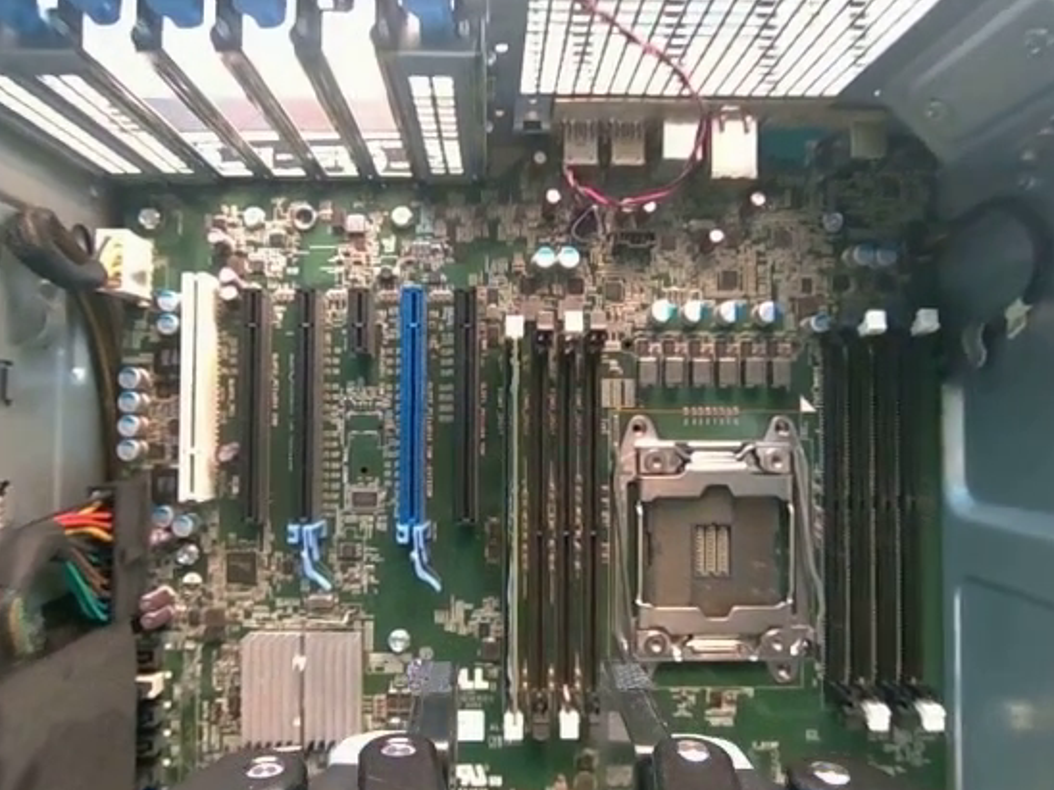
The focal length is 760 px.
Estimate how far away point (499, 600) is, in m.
0.29
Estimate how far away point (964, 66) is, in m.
0.22
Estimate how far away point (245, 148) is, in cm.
26.4
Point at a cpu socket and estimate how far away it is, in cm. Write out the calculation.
Location: (712, 514)
Edge pixels: (713, 659), (716, 440)
Span in the image = √((716 − 713)² + (659 − 440)²) = 219 px
Actual span ≈ 8.4 cm
Distance from the camera = focal length × actual span ÷ span in the image = 760 × 8.4 ÷ 219 = 29.2 cm
